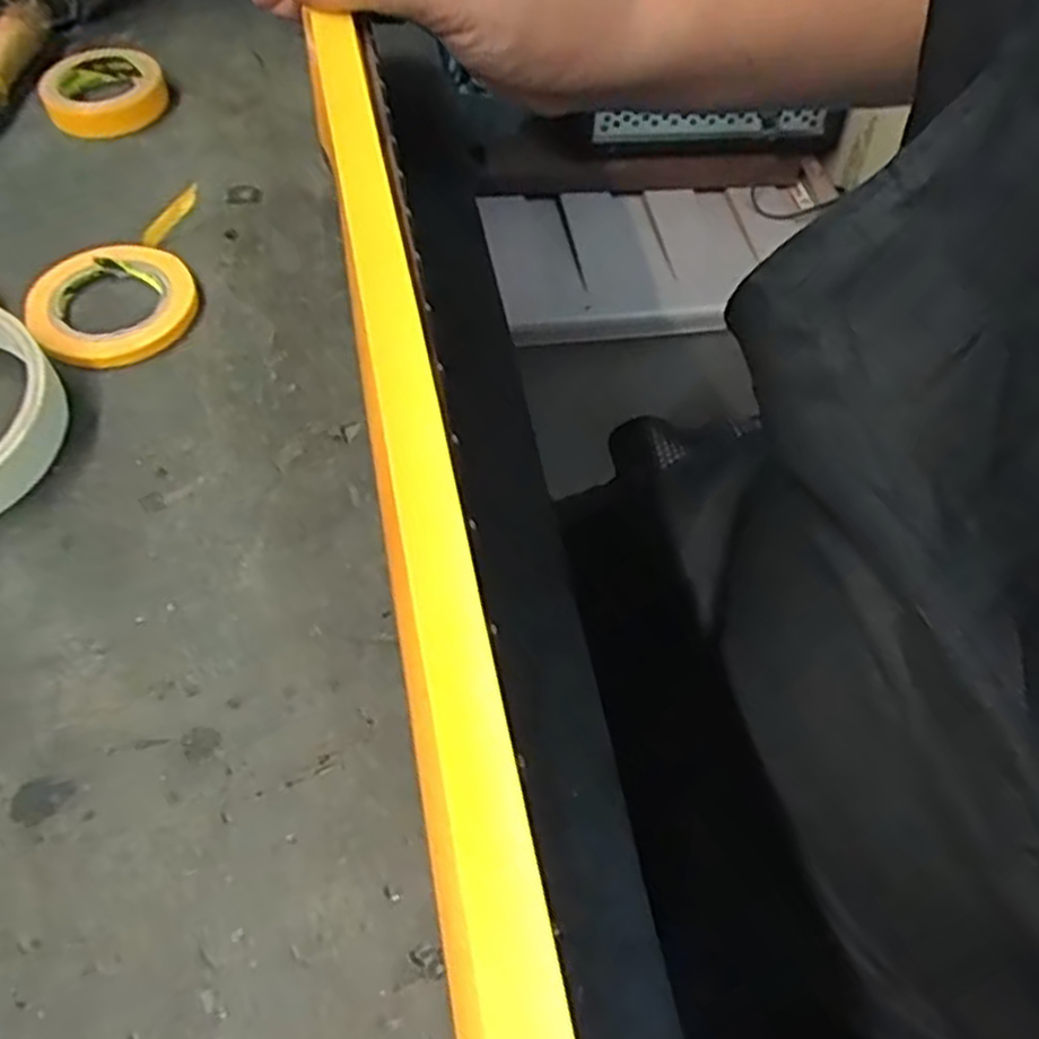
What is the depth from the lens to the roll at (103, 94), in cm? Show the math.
Edges: (37, 93), (170, 93)
Actual size across the line of sight ≈ 6.0 cm
Apparent size = 170 - 37 = 133 px
Focal length ≈ 880 px
Depth = focal length × actual size / apparent size = 880 × 6.0 / 133 = 39.7 cm
